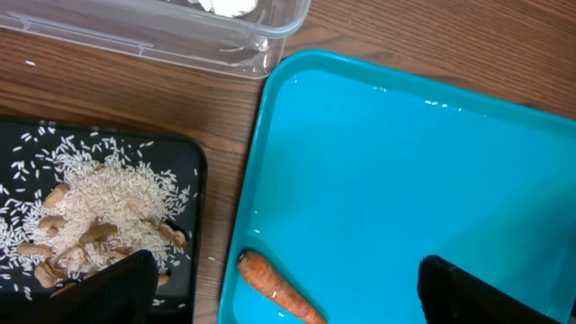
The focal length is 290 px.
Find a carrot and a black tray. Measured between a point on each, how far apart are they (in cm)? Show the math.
Carrot: pixel (258, 273), depth ≈ 26.3 cm
Black tray: pixel (175, 153), depth ≈ 26.0 cm
Gap across the image ≈ 13.1 cm
Depth gap = 26.3 - 26.0 = 0.3 cm
Straight-line distance = √(gap across the image² + depth gap²) = √(13.1² + 0.3²) = 13.1 cm
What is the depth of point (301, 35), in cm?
27.0
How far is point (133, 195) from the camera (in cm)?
25.4
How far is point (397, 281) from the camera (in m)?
0.319
